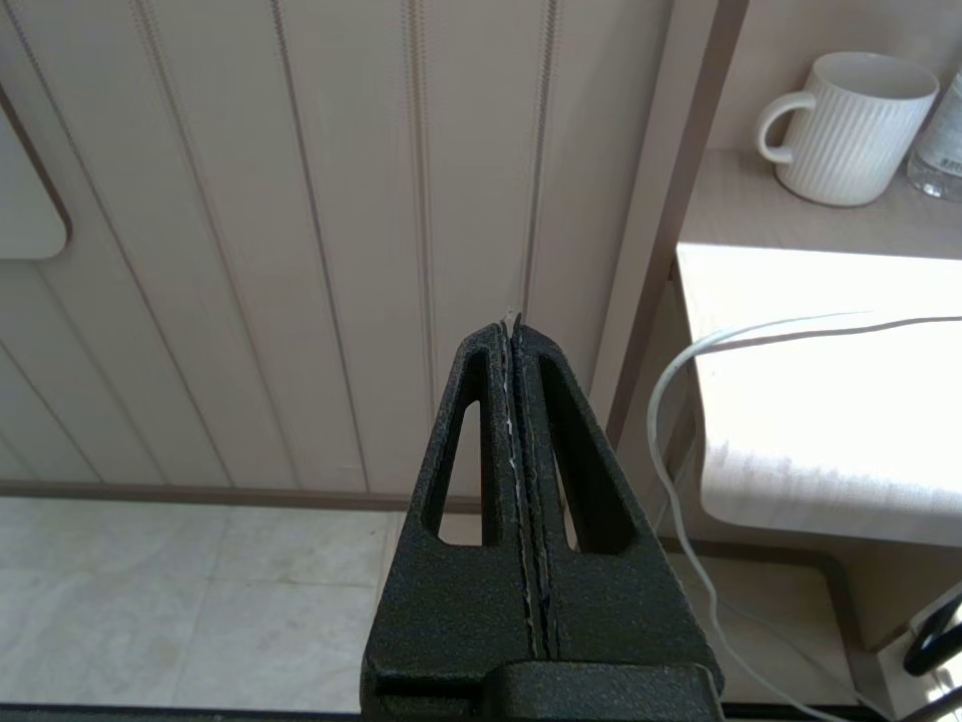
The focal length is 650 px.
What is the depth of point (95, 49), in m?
0.614
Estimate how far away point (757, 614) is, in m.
1.074
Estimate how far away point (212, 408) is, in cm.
101.2
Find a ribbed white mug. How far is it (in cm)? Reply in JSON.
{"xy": [865, 98], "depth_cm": 48.7}
